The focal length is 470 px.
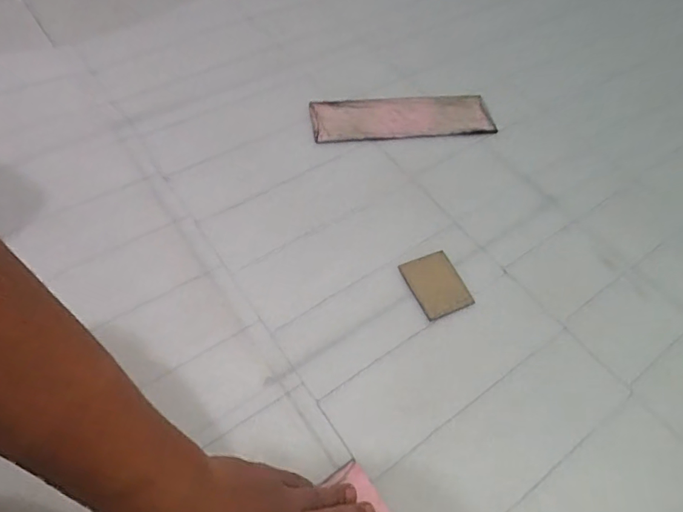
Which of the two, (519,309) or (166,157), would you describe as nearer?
(519,309)

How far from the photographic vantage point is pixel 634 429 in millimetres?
423

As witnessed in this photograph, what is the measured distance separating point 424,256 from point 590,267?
189mm

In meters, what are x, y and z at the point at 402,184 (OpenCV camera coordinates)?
(0.075, -0.087, 0.572)

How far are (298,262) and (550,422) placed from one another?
29.3 centimetres

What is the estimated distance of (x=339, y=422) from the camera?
41.6 centimetres

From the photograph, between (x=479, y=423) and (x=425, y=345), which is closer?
(x=479, y=423)

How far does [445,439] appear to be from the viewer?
0.41 meters

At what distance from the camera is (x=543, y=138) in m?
0.67

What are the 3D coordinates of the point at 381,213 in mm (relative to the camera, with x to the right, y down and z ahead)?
(48, -51, 559)

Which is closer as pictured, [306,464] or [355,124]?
[306,464]

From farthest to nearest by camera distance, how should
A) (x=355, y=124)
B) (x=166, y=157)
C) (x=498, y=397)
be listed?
(x=355, y=124), (x=166, y=157), (x=498, y=397)

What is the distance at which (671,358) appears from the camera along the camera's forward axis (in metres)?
0.46

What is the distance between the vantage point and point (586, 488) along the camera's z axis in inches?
15.46

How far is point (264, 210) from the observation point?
1.833 feet

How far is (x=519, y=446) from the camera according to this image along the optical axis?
1.343 feet

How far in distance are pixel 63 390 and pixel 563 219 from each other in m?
0.54

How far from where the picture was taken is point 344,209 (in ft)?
1.86

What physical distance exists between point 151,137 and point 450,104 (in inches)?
16.05

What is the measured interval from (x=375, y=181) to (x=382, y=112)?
0.13m

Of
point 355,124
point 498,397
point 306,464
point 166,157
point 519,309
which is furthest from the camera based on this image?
point 355,124

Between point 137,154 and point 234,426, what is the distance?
36.0 cm

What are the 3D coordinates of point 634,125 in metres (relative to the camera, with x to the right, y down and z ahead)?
(0.469, -0.208, 0.746)
